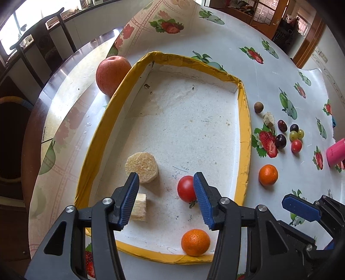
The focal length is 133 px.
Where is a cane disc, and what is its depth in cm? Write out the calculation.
Location: (141, 165)
Opposite edges: (129, 156), (157, 176)
Size in pixels = √((157 − 129)² + (176 − 156)²) = 34 px
True size ≈ 4.0 cm
Distance from the camera = focal length × true size / size in pixels = 133 × 4.0 / 34 = 15.6 cm
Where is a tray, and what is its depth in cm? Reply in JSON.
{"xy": [244, 138], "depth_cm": 17.0}
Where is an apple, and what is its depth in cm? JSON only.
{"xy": [113, 74], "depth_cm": 17.6}
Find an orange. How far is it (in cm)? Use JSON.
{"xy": [194, 242], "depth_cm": 11.2}
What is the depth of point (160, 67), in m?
0.230
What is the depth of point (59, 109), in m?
0.251
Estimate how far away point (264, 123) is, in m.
0.218
